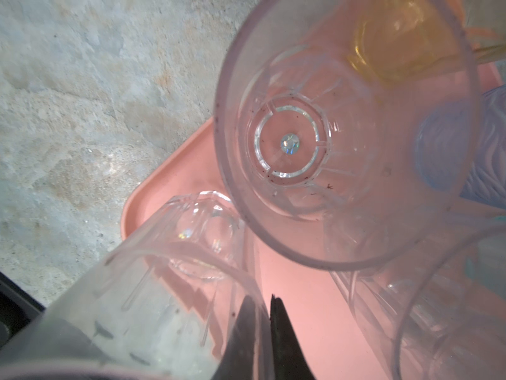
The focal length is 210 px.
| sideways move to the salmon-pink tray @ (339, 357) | right by 3 inches |
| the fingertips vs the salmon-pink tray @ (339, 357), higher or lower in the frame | higher |
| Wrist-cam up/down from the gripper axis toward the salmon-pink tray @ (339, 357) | down |
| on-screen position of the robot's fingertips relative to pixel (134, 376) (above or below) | above |
